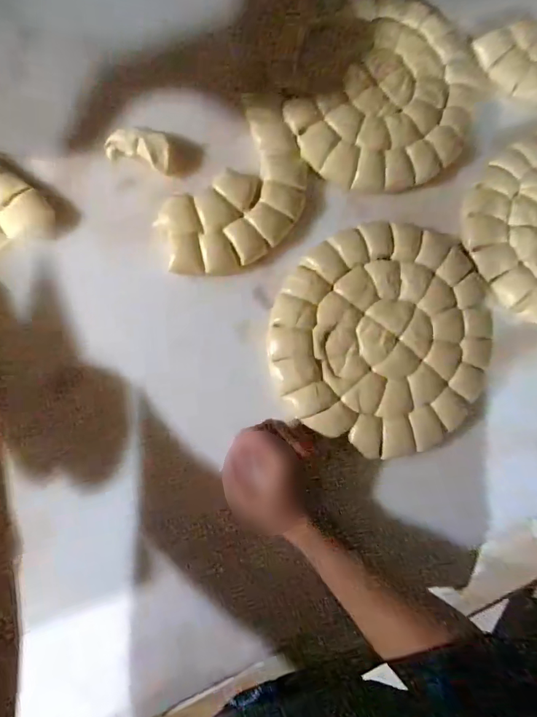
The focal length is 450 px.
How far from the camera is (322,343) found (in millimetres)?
518

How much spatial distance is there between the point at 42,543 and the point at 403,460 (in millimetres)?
415

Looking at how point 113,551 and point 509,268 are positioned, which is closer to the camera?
point 113,551

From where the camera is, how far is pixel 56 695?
0.455 meters

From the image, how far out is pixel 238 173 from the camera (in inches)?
21.10

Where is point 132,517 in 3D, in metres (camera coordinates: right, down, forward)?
(-0.152, 0.178, 0.499)

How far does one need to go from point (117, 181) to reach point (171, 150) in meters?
0.074

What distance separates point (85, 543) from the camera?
1.606ft

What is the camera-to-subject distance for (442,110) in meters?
0.570

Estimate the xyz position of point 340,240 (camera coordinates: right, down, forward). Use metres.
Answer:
(0.086, -0.142, 0.538)

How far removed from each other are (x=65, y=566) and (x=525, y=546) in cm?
66.0

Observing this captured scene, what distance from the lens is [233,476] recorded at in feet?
1.602

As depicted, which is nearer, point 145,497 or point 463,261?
point 145,497

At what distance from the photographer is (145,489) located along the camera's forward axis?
50.3 cm

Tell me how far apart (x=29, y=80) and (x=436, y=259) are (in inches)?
20.66

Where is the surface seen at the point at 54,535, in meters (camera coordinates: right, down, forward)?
(-0.231, 0.192, 0.483)

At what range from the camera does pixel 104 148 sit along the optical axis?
0.524 metres

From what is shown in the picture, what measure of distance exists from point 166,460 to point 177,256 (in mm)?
233

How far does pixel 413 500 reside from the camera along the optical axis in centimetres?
54.3

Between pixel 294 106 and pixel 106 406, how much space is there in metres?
0.416

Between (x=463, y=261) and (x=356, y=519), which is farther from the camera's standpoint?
(x=463, y=261)
